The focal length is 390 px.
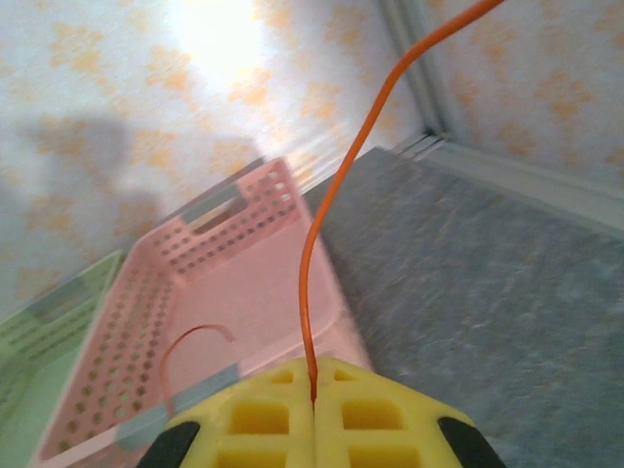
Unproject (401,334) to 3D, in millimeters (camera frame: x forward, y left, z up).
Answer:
(279, -65, -73)

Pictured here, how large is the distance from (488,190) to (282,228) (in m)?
0.240

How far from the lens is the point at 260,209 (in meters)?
0.469

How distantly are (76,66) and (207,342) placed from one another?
32.6 cm

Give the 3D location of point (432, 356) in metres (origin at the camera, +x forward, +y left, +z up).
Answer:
(0.254, -0.079, -0.081)

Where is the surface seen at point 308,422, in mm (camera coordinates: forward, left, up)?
(64, 1, -31)

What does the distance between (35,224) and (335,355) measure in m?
0.421

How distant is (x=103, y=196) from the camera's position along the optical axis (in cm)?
46.7

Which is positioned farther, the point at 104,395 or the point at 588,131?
the point at 588,131

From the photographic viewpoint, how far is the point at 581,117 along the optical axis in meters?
0.352

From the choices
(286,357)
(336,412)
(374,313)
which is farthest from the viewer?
(374,313)

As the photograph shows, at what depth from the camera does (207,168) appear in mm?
495

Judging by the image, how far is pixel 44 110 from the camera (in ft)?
1.367

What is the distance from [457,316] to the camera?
0.876ft

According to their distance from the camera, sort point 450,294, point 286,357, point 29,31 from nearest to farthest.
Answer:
point 286,357
point 450,294
point 29,31

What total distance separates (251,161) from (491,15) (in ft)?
1.029

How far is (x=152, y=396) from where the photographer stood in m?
0.340

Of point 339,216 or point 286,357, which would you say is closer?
point 286,357

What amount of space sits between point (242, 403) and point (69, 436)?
25.5 cm

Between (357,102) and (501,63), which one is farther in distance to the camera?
(357,102)

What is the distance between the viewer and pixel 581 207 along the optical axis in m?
0.315

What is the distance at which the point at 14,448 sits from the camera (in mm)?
393

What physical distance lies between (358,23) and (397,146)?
174mm
